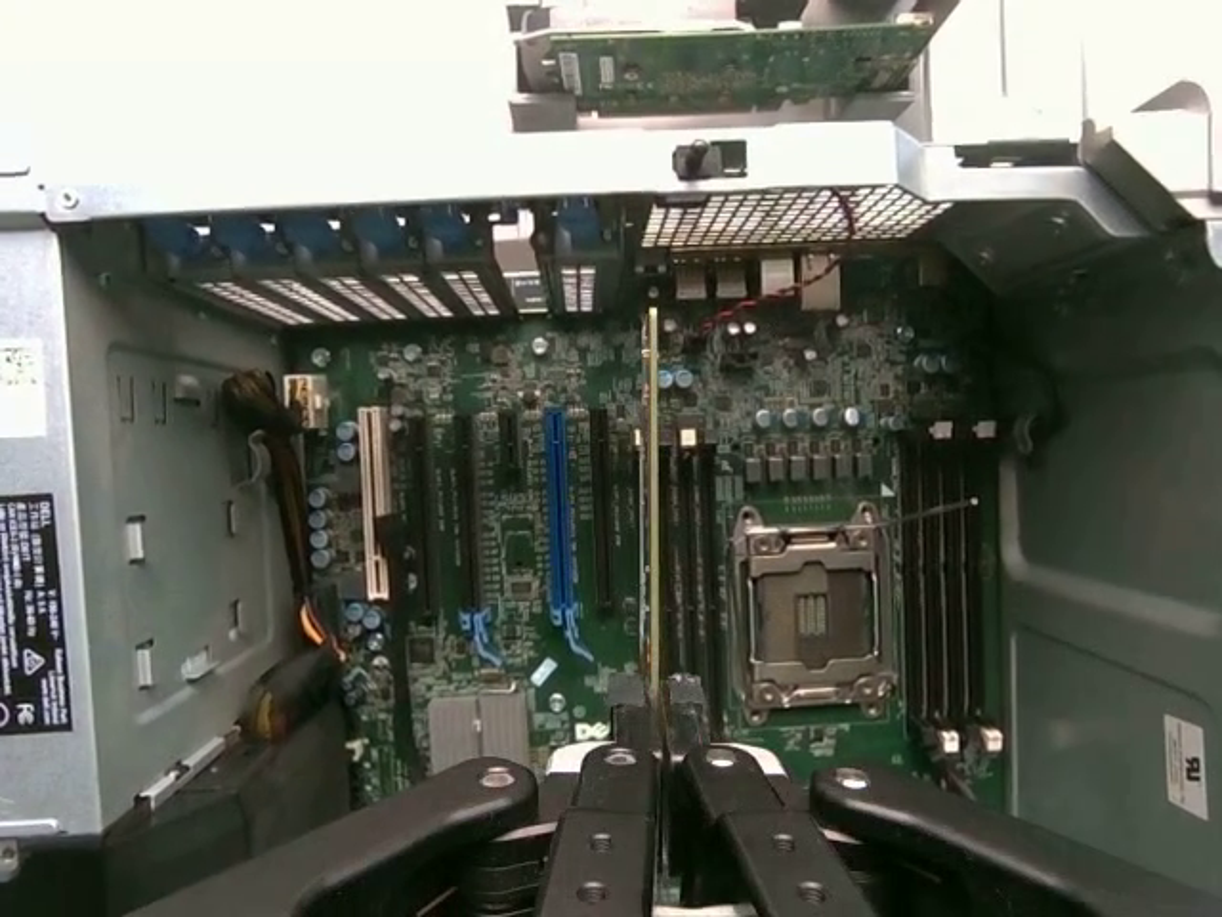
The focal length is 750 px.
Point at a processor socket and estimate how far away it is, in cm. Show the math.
Pixel: (812, 644)
Edges: (808, 525), (814, 705)
Apparent size = √((814 − 808)² + (705 − 525)²) = 180 px
True size ≈ 8.4 cm
Depth = focal length × true size ÷ apparent size = 750 × 8.4 ÷ 180 = 35.0 cm
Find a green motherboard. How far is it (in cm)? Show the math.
Pixel: (799, 411)
Edges: (313, 560), (993, 506)
Apparent size = √((993 − 313)² + (560 − 506)²) = 682 px
True size ≈ 31.7 cm
Depth = focal length × true size ÷ apparent size = 750 × 31.7 ÷ 682 = 34.9 cm
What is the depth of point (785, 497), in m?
0.351
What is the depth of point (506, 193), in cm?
19.5
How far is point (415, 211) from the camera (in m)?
0.225
